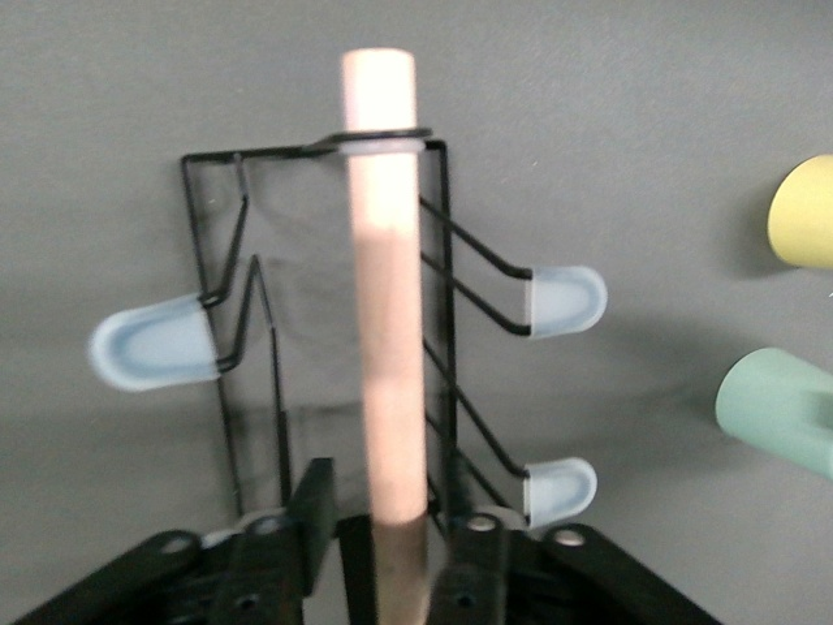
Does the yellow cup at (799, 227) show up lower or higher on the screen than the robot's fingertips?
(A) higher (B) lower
A
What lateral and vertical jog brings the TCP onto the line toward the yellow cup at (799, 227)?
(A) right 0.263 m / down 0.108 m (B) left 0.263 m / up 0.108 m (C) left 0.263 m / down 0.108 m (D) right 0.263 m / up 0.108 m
D
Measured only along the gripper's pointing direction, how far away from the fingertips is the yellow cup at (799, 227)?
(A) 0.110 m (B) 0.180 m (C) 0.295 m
B
